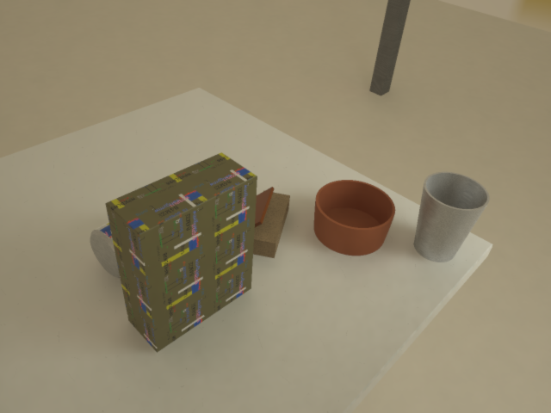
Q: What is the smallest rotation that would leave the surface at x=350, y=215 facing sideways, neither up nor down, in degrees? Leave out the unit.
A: 90
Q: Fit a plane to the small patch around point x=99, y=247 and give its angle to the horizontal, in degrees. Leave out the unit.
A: 90
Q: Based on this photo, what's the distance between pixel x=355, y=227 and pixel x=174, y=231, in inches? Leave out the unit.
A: 12
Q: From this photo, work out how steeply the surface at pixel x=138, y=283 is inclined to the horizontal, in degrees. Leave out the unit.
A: 90
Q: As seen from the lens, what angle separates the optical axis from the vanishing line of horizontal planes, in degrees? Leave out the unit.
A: 39
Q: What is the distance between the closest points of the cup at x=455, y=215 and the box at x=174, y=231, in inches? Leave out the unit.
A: 10
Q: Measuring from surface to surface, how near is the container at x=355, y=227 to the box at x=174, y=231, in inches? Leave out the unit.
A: 5
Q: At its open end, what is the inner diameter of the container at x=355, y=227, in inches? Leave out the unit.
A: 4
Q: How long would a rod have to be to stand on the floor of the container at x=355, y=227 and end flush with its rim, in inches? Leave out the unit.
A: 2
